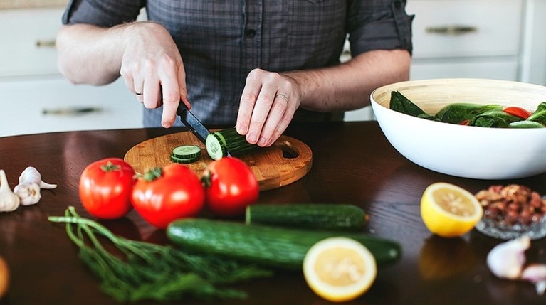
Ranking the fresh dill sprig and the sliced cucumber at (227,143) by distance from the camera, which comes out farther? The sliced cucumber.
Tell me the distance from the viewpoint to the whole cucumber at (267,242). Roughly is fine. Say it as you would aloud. Eighty-six centimetres.
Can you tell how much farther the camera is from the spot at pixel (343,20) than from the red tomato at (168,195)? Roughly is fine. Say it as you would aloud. Fifty-nine centimetres.
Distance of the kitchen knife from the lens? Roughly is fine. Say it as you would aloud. One hundred nineteen centimetres.
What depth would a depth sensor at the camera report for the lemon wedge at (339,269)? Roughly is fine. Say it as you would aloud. Eighty-three centimetres.
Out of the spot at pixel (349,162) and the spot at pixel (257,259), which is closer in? The spot at pixel (257,259).
